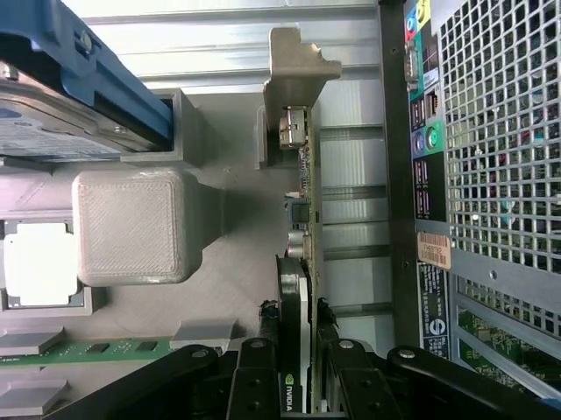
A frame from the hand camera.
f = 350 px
Distance from point (465, 332) to point (202, 378), in centimeters? Tell me briefly.
=> ~17 cm
Give me the depth of point (67, 57). (in centimeters) Tell me briefly.
=> About 9 cm from the camera.
Which is closer to where the photo was taken from, point (202, 378) or point (213, 43)? Tell me briefly.
=> Point (202, 378).
Tell me how far into the scene point (465, 332) sits, measured from the camera. (in centimeters) Tell me briefly.
=> Roughly 21 cm from the viewpoint.
I'd like the distance from the camera to point (190, 249). (in centimeters) Tell me briefly.
=> Its depth is about 9 cm.
Length of the straight line joining point (240, 108) and point (190, 249), in centimeters? Tell me briefly.
=> approx 15 cm
From where this photo was taken, how far away is point (240, 108), in centimeters? Tell me briefly.
=> Maybe 22 cm.
does the camera sit more than 13 cm from point (273, 245)
=> Yes.
